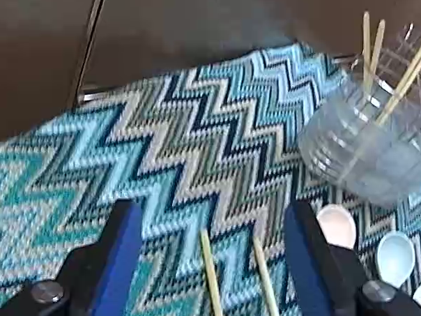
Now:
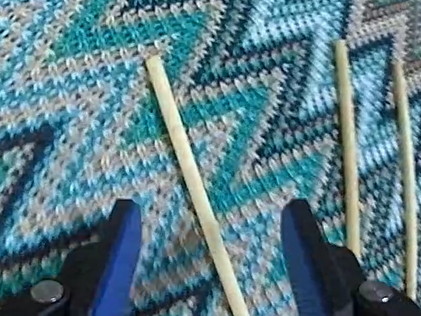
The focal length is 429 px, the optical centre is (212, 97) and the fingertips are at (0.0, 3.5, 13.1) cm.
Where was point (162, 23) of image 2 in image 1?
[87, 230]
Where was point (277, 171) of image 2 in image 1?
[161, 307]
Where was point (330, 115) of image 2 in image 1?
[199, 274]
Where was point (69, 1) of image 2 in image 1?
[38, 219]
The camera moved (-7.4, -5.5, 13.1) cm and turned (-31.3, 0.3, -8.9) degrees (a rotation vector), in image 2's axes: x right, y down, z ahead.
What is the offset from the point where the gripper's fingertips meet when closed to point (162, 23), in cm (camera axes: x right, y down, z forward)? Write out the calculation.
In image 1: (87, 230)
Lens distortion: too large to triangulate
Estimated depth ≈ 16.5 cm
Right of the camera = (x − centre x) × depth / focal length = (162 − 212) × 16.5 / 429 = -1.9 cm
Down from the camera = (y − centre y) × depth / focal length = (23 − 97) × 16.5 / 429 = -2.8 cm
From the fingertips = (right, down, depth) − fingertips = (-1.9, -2.8, 16.5) − (0.0, 3.5, 13.1) = (-1.9, -6.3, 3.4) cm
If I closed now, would that point be between the fingertips? no
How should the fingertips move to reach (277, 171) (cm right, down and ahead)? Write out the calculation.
In image 1: (161, 307)
Lens distortion: too large to triangulate
Estimated depth ≈ 17.5 cm
Right of the camera = (x − centre x) × depth / focal length = (277 − 212) × 17.5 / 429 = 2.7 cm
Down from the camera = (y − centre y) × depth / focal length = (171 − 97) × 17.5 / 429 = 3.0 cm
From the fingertips = (right, down, depth) − fingertips = (2.7, 3.0, 17.5) − (0.0, 3.5, 13.1) = (2.7, -0.5, 4.4) cm
If I closed now, would that point be between the fingertips? no
